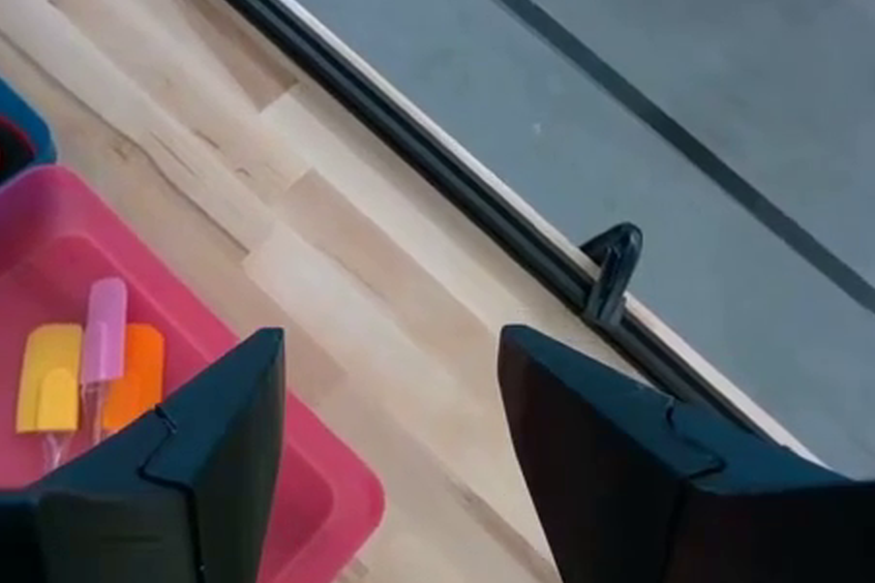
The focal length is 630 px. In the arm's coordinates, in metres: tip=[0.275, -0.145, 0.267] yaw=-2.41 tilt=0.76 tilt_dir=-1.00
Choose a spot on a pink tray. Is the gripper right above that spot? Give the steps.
Pink tray: pixel (291, 508)
Spot straight below the gripper: (292, 461)
Error right in the picture: about 0.001 m
Error up in the picture: about -0.026 m
Picture right, in the arm's axes = (cos(yaw), sin(yaw)) = (cos(-2.41), sin(-2.41)) = (-0.744, -0.668)
Picture up, in the arm's axes = (-sin(yaw), cos(yaw)) = (0.668, -0.744)
Move = error right * picture right + error up * picture up = 0.001 * (-0.744, -0.668) + (-0.026) * (0.668, -0.744) = (-0.018, 0.019) m
Target = tip + move = (0.275, -0.145) + (-0.018, 0.019) = (0.257, -0.126) m
Length of the move = sqrt((-0.018)^2 + 0.019^2) = 0.026 m
Lined up (within 0.02 m)? 0.026 >= 0.02, so no
